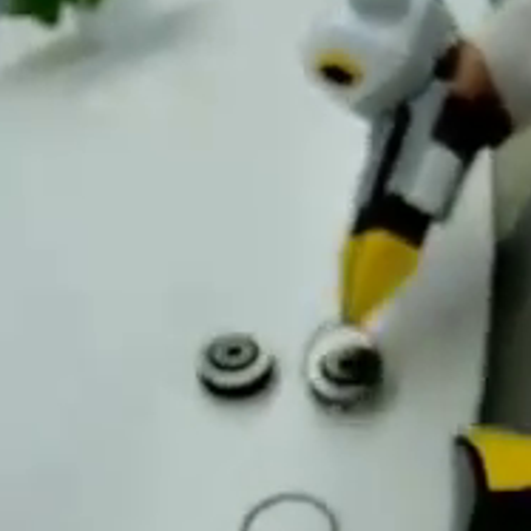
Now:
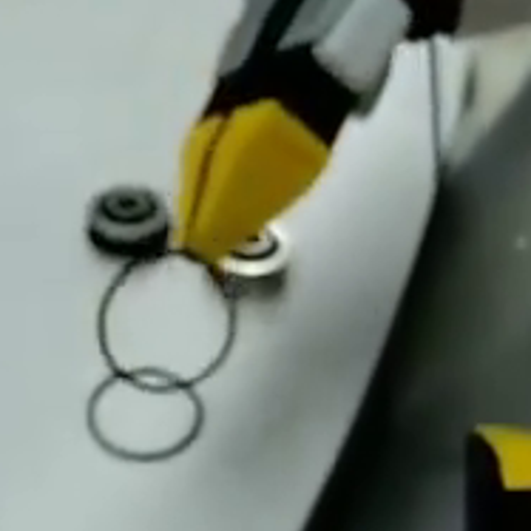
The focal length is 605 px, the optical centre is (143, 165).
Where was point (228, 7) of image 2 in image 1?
[261, 106]
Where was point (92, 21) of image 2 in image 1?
[137, 148]
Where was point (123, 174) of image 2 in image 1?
[221, 323]
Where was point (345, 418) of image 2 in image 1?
[452, 501]
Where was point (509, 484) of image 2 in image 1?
on the gripper
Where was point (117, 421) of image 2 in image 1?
out of view
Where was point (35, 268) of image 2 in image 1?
[160, 423]
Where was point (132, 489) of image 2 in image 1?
out of view
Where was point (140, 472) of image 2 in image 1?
out of view
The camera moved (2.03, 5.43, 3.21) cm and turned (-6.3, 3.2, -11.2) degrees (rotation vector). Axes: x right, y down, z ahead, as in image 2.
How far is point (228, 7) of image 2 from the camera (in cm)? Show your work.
In image 1: (261, 106)
Lens distortion: too large to triangulate
Estimated depth ≈ 62.8 cm
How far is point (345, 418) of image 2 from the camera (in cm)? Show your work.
In image 1: (452, 501)
Lens distortion: too large to triangulate
Estimated depth ≈ 21.6 cm
